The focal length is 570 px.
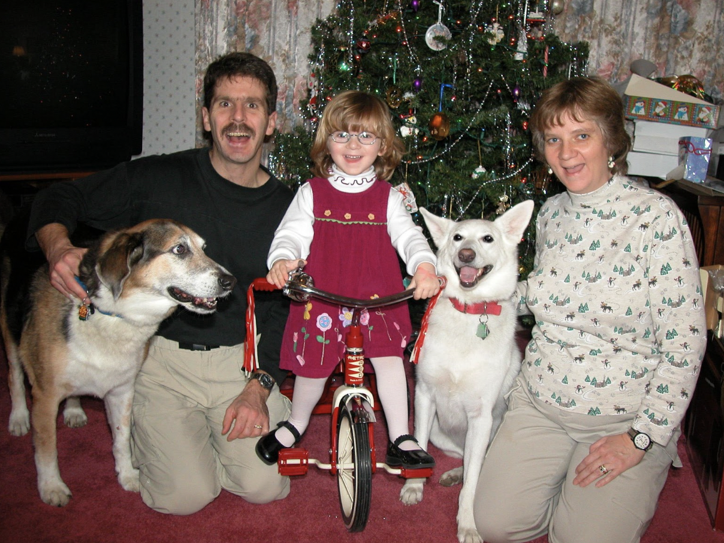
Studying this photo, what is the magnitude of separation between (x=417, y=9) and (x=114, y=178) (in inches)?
83.7

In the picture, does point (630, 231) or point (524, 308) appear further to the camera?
point (524, 308)

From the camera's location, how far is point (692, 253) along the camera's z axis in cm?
202

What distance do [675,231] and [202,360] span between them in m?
1.91

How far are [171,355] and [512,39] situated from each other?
2648 millimetres

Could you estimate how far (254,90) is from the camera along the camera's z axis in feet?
8.15

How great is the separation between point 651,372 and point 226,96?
2.03m

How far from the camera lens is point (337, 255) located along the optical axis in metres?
2.29

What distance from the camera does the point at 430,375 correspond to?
227 cm

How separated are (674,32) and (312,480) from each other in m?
4.92

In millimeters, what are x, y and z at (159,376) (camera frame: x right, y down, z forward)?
(-870, 452, 2445)

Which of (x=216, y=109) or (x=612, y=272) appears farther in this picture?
(x=216, y=109)

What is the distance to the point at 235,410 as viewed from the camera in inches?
92.2

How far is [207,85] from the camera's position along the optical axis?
2.56 meters

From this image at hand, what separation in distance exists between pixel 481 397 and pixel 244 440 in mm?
998

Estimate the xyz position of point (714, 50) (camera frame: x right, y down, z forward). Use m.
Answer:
(3.11, -1.95, 5.03)

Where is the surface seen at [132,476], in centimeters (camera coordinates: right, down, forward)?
(-98, 87, 242)

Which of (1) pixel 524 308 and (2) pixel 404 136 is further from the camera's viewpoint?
(2) pixel 404 136

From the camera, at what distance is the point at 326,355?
2.24m

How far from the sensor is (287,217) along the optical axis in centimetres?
228

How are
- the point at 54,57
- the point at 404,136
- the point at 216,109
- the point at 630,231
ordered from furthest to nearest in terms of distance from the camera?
1. the point at 54,57
2. the point at 404,136
3. the point at 216,109
4. the point at 630,231

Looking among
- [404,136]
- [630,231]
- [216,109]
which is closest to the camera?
[630,231]

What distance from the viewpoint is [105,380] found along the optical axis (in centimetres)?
225
